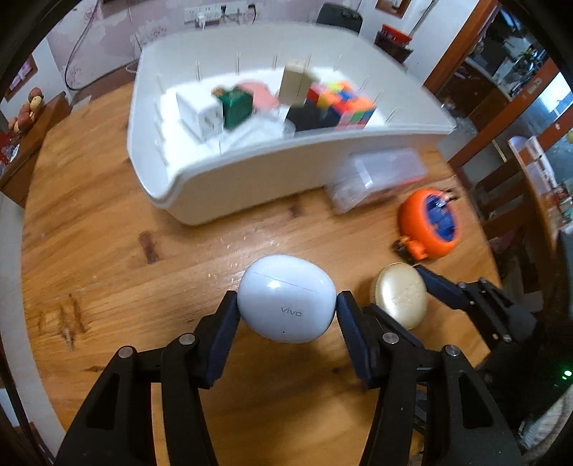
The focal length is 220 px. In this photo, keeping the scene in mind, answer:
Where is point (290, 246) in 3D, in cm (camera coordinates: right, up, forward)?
(0.2, -0.5, 18.6)

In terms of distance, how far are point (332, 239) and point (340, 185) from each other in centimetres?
4.8

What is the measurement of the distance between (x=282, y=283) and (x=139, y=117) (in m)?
0.15

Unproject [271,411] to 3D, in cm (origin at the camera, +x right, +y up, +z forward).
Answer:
(-1.3, -14.0, 14.0)

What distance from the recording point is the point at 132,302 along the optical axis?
0.15m

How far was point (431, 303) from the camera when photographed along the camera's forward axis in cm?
19.4

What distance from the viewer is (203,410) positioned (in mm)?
130

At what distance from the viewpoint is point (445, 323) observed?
0.19 meters

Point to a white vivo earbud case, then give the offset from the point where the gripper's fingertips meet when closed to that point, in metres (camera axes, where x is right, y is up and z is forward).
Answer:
(287,299), offset (0.000, 0.007, -0.030)

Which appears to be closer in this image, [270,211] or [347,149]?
[347,149]

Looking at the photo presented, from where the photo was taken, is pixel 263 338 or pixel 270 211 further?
pixel 270 211

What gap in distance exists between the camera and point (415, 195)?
7.75 inches

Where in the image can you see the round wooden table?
(89,251)

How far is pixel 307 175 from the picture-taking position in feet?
0.54

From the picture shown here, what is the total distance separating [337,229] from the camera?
199 mm

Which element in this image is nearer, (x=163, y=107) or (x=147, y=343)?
(x=147, y=343)

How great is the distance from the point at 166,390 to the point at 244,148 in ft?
0.37

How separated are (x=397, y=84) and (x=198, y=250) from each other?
0.32 metres

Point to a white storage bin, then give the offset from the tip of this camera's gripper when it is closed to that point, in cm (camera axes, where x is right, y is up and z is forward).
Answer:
(250, 179), offset (-2.4, 7.4, 0.7)

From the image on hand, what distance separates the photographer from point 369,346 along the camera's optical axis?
0.07 meters
